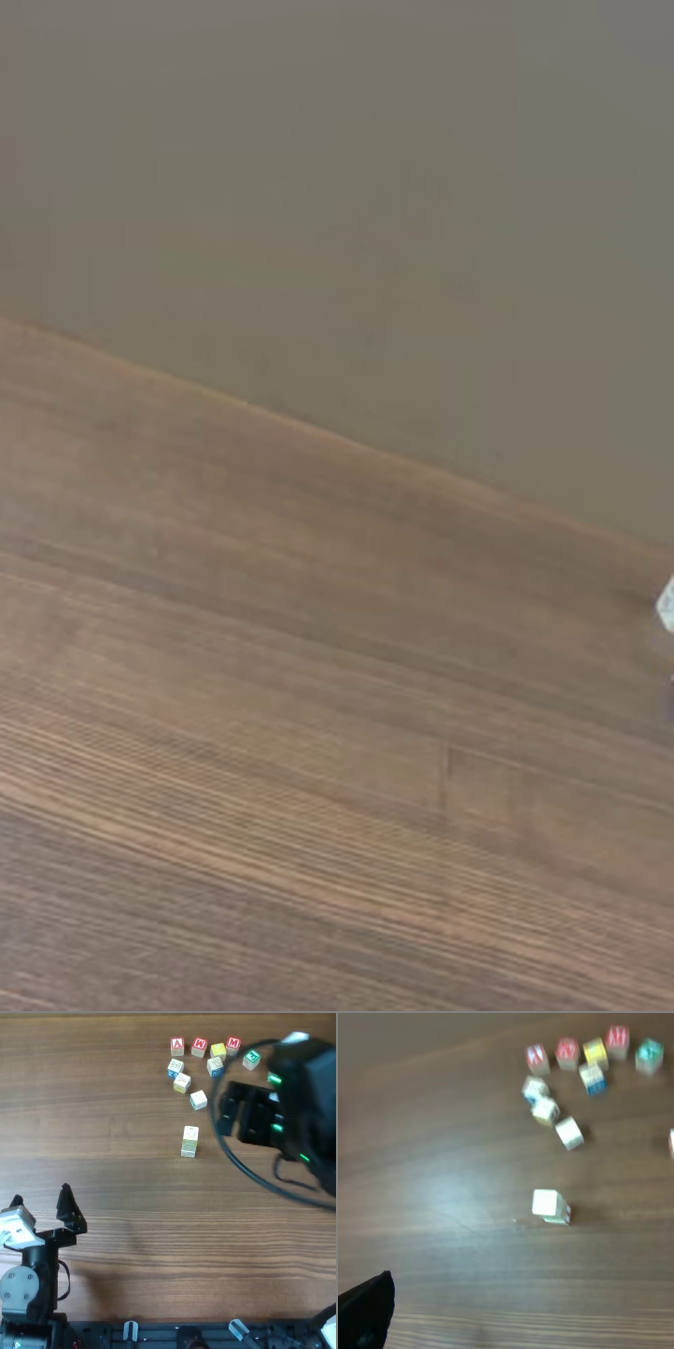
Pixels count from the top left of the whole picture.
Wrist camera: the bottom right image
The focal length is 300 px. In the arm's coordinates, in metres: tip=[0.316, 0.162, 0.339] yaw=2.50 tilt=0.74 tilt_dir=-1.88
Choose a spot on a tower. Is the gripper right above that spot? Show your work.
Tower: pixel (550, 1207)
Where the gripper would land: (613, 1269)
Error right in the picture ≈ -0.067 m
Error up in the picture ≈ 0.075 m
Picture right, in the arm's axes = (cos(yaw), sin(yaw)) = (cos(2.50), sin(2.50)) = (-0.801, 0.598)
Picture up, in the arm's axes = (-sin(yaw), cos(yaw)) = (-0.598, -0.801)
Move = error right * picture right + error up * picture up = -0.067 * (-0.801, 0.598) + 0.075 * (-0.598, -0.801) = (0.009, -0.100) m
Goal = tip + move = (0.316, 0.162) + (0.009, -0.100) = (0.325, 0.062) m
Distance to move = sqrt(0.009^2 + (-0.100)^2) = 0.100 m
Lined up (within 0.02 m)? 0.100 >= 0.02, so no
